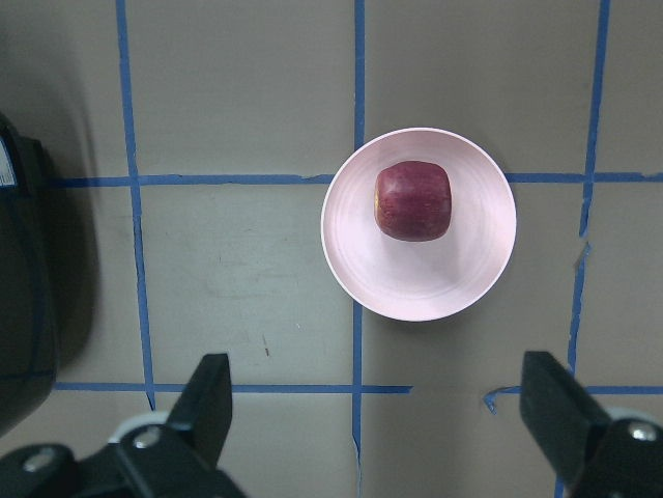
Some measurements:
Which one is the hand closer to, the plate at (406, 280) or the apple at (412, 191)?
The apple.
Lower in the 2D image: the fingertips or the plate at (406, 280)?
The fingertips.
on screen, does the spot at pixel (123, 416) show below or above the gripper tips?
Below.
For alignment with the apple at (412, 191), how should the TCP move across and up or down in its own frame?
0.047 m right, 0.031 m up.
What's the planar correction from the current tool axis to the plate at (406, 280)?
0.052 m right, 0.072 m down.
